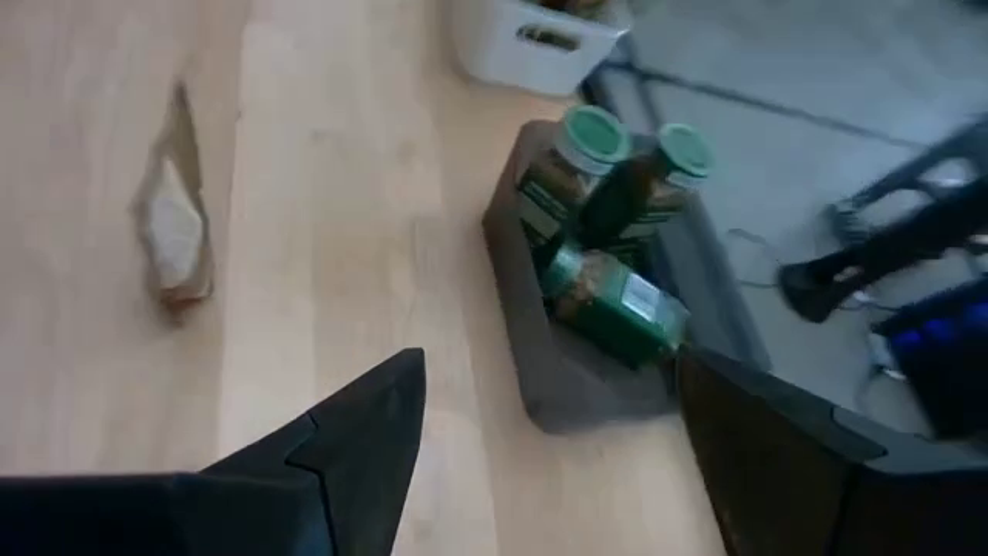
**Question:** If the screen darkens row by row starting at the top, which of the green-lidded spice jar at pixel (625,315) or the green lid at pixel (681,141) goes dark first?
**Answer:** the green lid

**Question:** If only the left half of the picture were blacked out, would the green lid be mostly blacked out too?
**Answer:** no

